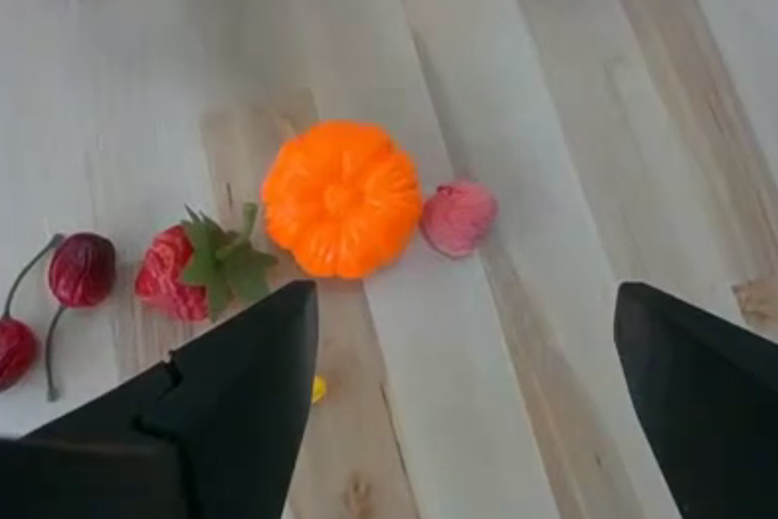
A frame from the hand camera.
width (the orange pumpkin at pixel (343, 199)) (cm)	5.1
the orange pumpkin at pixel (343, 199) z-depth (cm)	19.9
